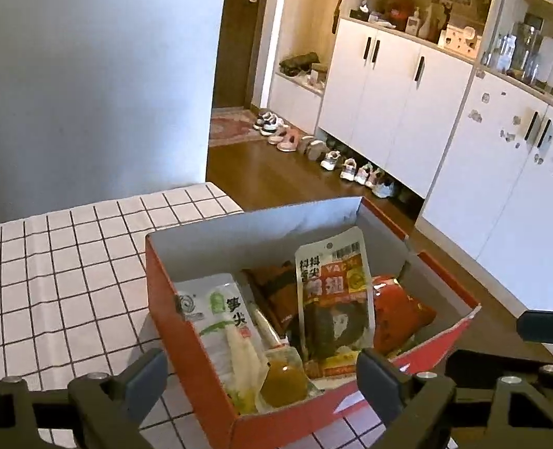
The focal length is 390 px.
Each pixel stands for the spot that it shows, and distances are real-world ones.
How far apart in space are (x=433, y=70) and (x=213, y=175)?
1.36 meters

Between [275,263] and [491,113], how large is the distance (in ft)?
5.25

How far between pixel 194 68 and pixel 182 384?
1069 mm

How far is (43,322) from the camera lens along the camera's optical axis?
0.37 meters

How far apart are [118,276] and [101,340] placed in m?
0.10

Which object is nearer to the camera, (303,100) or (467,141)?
(467,141)

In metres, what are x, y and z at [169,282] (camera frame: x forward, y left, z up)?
(0.313, 0.089, -0.048)

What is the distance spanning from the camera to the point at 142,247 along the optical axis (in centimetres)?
50.2

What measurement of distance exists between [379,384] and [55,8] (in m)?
1.15

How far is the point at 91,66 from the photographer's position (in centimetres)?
97.5

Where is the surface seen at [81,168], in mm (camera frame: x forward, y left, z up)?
(1137, 623, 192)

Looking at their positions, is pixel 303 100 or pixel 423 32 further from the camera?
pixel 303 100

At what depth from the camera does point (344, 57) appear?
226.9cm

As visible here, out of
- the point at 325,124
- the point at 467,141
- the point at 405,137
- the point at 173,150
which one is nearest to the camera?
the point at 173,150

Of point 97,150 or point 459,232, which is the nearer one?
point 97,150

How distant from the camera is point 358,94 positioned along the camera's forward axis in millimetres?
2261

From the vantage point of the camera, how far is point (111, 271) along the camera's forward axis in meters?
0.46

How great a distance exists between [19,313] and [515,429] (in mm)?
468

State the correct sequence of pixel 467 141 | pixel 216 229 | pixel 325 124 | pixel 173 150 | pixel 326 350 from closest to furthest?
pixel 326 350
pixel 216 229
pixel 173 150
pixel 467 141
pixel 325 124

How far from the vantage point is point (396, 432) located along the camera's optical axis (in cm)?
6.7

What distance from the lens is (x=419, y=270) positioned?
41.7 centimetres

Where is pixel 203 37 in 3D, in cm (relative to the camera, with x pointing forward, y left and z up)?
(111.6, 22.4, 59.8)

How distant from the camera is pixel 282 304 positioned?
39.9 cm
